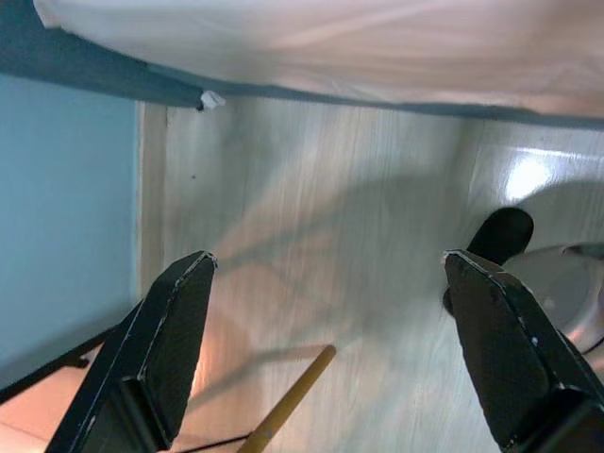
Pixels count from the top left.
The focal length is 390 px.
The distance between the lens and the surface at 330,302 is 66.7 centimeters.
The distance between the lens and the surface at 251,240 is 68.6 centimeters.
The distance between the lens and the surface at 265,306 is 70.0 centimeters.
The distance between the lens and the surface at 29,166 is 46.5 centimeters.
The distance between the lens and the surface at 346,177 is 62.8 centimeters.
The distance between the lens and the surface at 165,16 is 24.5 centimeters.
